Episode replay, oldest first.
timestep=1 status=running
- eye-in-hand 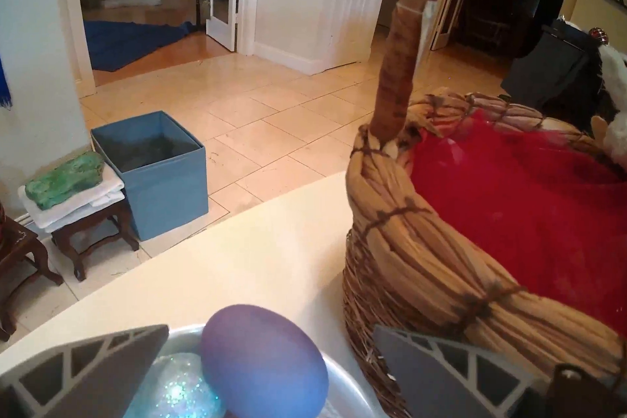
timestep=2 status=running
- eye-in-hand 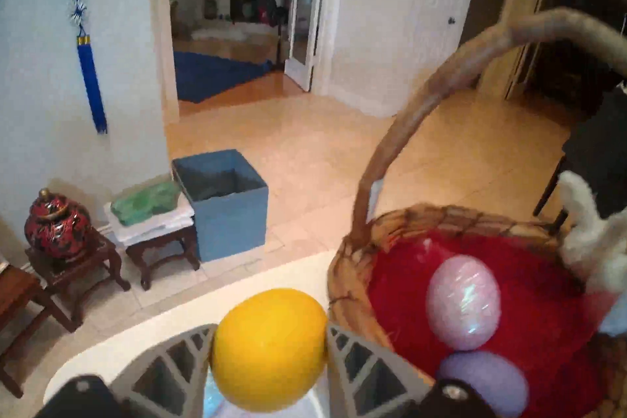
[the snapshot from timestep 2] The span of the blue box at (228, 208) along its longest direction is 0.52 m.
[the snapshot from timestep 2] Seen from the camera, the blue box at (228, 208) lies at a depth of 1.28 m.
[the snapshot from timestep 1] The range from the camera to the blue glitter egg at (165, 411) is 0.11 m.
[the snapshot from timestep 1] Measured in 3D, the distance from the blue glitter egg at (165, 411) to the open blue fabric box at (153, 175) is 1.08 m.
